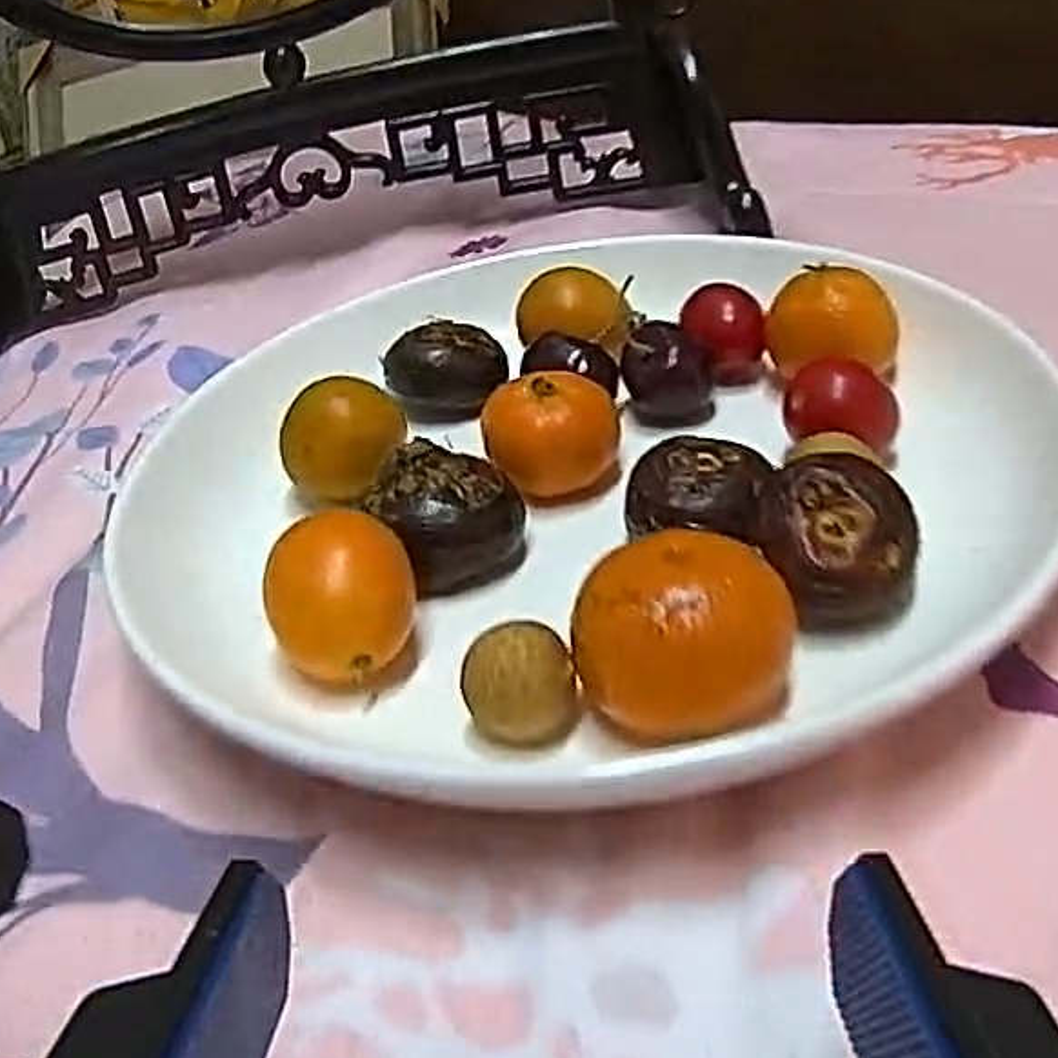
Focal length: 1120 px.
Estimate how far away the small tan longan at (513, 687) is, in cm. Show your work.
Real size ≈ 2.3 cm
Edges: (464, 700), (574, 673)
Size in pixels = √((574 − 464)² + (700 − 673)²) = 113 px
Distance = focal length × real size ÷ size in pixels = 1120 × 2.3 ÷ 113 = 22.8 cm
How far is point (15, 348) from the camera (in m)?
0.504
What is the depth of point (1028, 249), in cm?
42.1
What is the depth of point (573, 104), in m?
0.482
